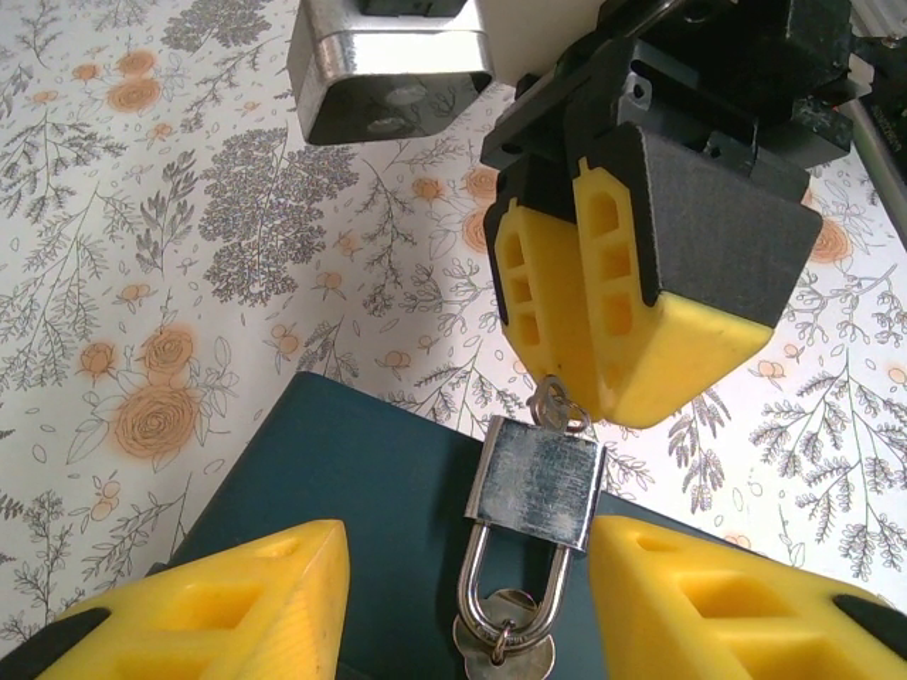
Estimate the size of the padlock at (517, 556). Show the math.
Physical size ≈ 4.9 cm
Opposite edges: (493, 649), (551, 431)
Size in the image = sqrt((551 - 493)^2 + (649 - 431)^2) = 226 px
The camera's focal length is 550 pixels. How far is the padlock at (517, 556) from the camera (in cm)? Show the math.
Distance from the camera = focal length * physical size / size in the image = 550 * 4.9 / 226 = 11.9 cm
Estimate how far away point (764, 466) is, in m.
0.271
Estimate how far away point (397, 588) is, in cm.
12.9
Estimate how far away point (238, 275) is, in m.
0.334
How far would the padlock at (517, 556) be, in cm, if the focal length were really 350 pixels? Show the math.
Distance from the camera = focal length * physical size / size in the image = 350 * 4.9 / 226 = 7.6 cm
